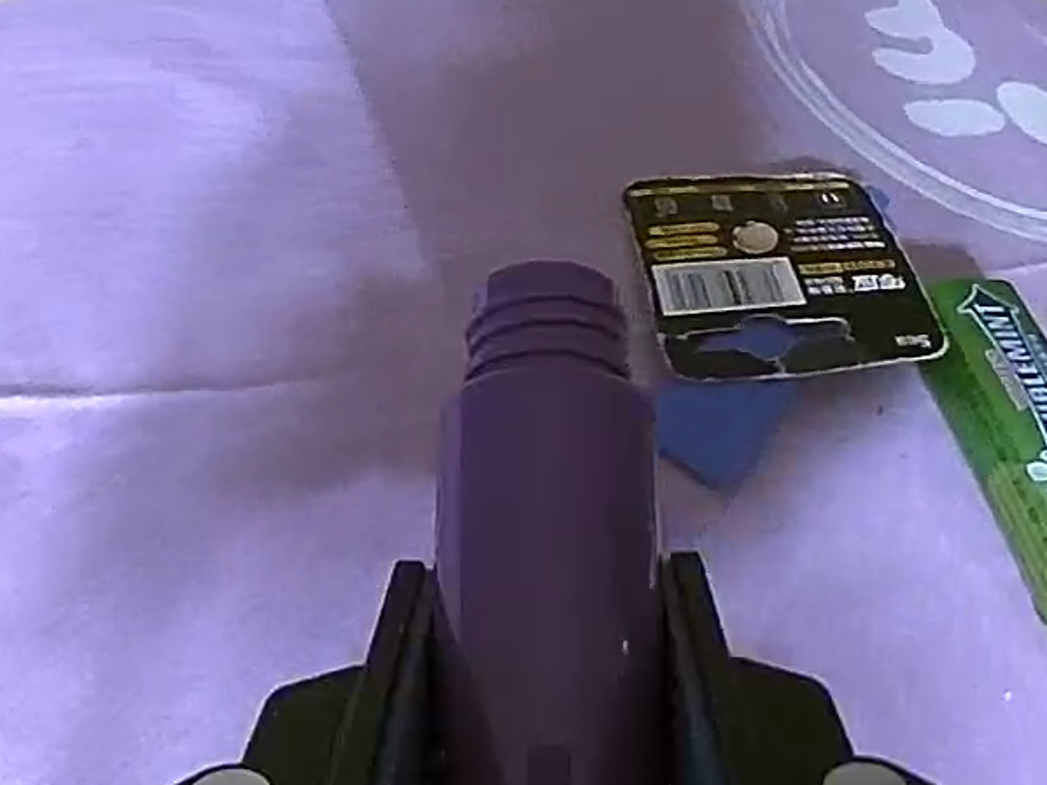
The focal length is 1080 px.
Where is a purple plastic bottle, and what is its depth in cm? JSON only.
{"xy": [552, 561], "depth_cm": 10.4}
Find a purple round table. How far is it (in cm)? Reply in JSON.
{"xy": [49, 244], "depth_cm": 18.8}
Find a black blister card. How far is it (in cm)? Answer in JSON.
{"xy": [776, 270], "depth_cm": 22.4}
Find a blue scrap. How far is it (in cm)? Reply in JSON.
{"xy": [723, 438], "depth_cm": 20.0}
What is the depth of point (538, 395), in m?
0.113
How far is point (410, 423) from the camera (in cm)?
18.7
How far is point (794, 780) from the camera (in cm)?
8.0
